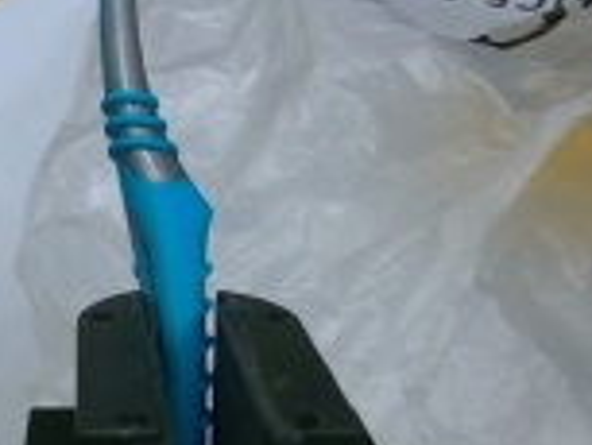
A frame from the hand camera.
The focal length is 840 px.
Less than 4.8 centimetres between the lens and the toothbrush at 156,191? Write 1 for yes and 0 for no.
0

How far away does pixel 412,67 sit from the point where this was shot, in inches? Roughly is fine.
Pixel 412,67 sits about 8 inches away.

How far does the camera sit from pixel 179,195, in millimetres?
Close to 90 millimetres.

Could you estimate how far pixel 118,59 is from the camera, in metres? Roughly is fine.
I'd estimate 0.10 metres.

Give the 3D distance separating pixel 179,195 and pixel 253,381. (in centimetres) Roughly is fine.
About 2 centimetres apart.

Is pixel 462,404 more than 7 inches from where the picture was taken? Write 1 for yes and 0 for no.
1

